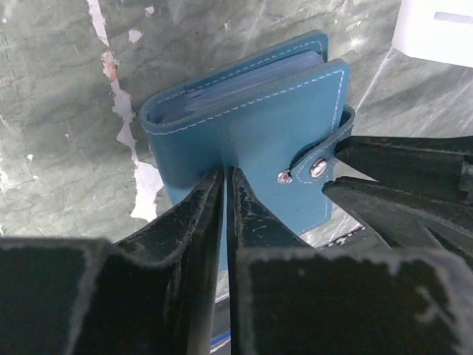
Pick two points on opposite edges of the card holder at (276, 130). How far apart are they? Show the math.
True size ~ 8.4 cm
Edge pixels: (167, 189), (353, 113)
Size in the image = sqrt((353 - 167)**2 + (189 - 113)**2) = 201 px
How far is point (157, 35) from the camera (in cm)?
11.8
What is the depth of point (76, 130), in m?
0.12
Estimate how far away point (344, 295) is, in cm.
3.1
